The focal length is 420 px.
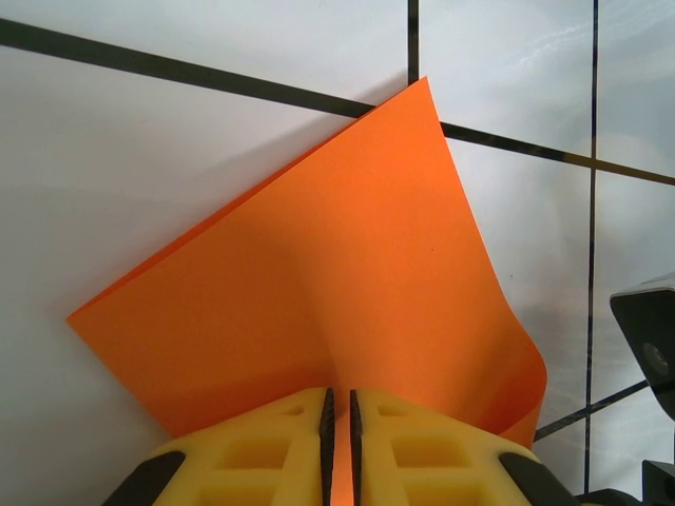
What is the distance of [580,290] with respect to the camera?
16.2 centimetres

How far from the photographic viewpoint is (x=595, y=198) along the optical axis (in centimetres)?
16.7

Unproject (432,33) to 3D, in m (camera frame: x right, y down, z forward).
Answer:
(0.026, -0.060, 0.113)

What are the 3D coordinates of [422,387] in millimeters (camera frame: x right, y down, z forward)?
(24, 36, 114)

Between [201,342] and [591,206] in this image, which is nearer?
[201,342]

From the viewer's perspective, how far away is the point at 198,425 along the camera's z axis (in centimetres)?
7.9

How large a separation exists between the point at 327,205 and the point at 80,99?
0.163ft

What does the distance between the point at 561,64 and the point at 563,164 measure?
3.6cm

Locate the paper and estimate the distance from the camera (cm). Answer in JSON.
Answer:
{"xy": [338, 265], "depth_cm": 9.6}

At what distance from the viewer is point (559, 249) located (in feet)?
0.50

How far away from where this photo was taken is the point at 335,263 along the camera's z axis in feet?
0.31

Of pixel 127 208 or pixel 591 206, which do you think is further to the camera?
pixel 591 206

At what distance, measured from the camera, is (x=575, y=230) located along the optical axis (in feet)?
0.52

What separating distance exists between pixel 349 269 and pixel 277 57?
48mm

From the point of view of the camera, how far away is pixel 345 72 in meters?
0.10

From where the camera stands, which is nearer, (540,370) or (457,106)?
(457,106)

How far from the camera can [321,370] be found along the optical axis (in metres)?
0.09

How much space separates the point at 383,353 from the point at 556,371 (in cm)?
8.7
